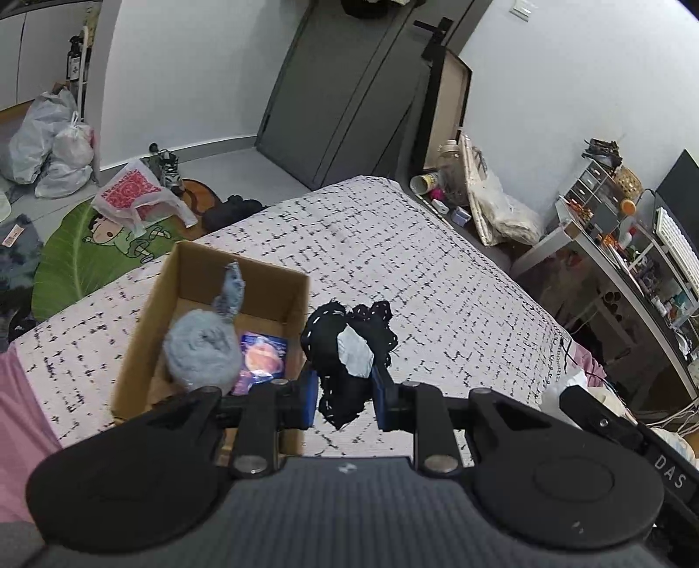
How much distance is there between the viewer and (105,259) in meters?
0.799

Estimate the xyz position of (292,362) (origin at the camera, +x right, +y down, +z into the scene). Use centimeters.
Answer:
(-5.5, 7.2, 32.0)

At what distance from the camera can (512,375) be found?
19.42 inches

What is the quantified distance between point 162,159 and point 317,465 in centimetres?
133.2

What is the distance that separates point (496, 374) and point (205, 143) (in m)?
1.485

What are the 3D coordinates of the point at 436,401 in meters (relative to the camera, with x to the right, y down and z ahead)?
(0.027, 0.033, 0.090)

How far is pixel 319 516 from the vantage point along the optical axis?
46 millimetres

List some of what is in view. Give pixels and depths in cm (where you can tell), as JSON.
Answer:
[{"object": "denim scrap", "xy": [231, 288], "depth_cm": 30.1}, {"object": "cluttered desk", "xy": [611, 244]}, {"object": "cardboard box", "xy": [160, 315], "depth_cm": 28.9}, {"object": "green leaf rug", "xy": [87, 262], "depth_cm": 76.2}, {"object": "grey-blue fluffy ball", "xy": [201, 349], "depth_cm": 27.4}, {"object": "blue packet", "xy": [262, 358], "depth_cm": 32.9}]

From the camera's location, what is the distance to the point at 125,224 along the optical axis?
2.921ft

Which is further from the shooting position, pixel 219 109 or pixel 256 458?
pixel 219 109

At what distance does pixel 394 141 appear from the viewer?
1239 millimetres

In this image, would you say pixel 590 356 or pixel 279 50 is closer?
pixel 590 356

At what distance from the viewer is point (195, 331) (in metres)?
0.280

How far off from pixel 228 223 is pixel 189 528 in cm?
114.4

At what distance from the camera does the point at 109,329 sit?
0.940ft

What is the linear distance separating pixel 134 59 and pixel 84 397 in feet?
3.715

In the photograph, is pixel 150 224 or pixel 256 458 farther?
pixel 150 224

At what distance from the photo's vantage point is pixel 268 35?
1.086 m
